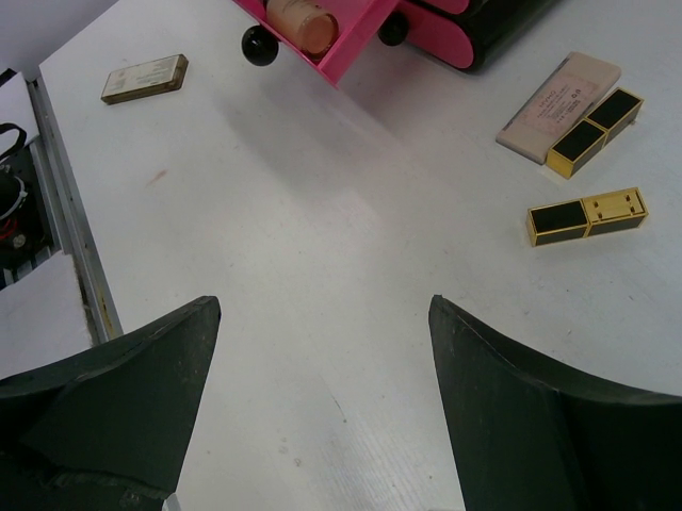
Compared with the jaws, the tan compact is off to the left.
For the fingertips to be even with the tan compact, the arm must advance 0.242 meters.
